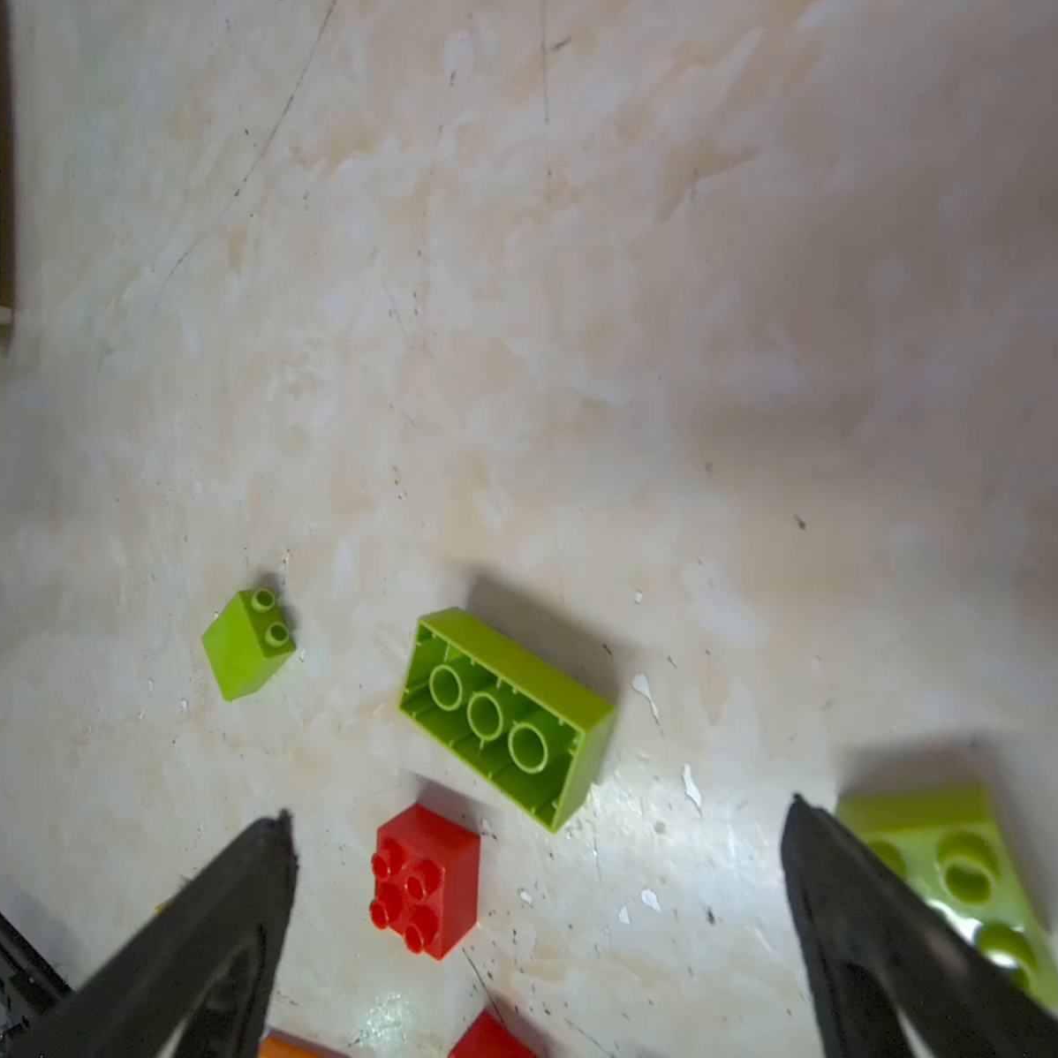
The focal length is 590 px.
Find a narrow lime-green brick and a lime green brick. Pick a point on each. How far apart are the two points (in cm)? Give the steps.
Narrow lime-green brick: at (525, 724), depth ≈ 17.1 cm
Lime green brick: at (248, 640), depth ≈ 25.5 cm
Gap in the image plane ≈ 12.0 cm
Depth gap = 25.5 - 17.1 = 8.4 cm
Straight-line distance = sqrt(gap in the image plane^2 + depth gap^2) = sqrt(12.0^2 + 8.4^2) = 14.6 cm
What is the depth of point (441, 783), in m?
0.217
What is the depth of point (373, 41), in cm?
22.2
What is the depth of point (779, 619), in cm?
15.3
